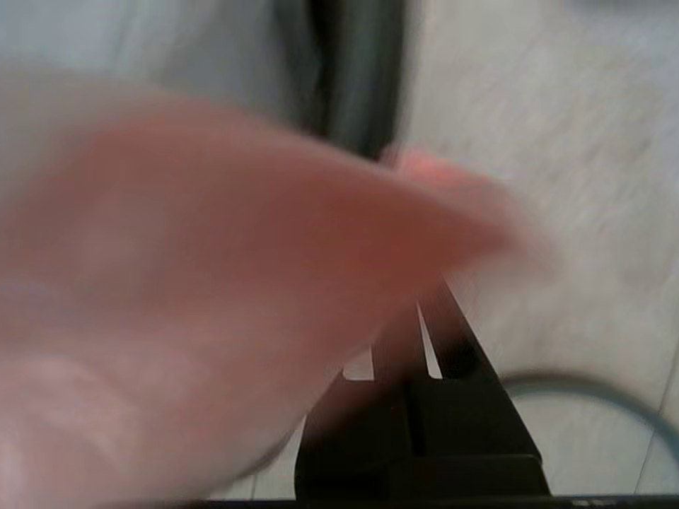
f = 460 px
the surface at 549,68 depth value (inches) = 13
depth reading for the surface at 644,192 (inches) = 13
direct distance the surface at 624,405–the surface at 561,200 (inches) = 7
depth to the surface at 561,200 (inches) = 13
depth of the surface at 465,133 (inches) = 13
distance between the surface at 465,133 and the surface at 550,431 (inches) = 10
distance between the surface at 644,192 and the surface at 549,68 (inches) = 5
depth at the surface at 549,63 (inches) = 13
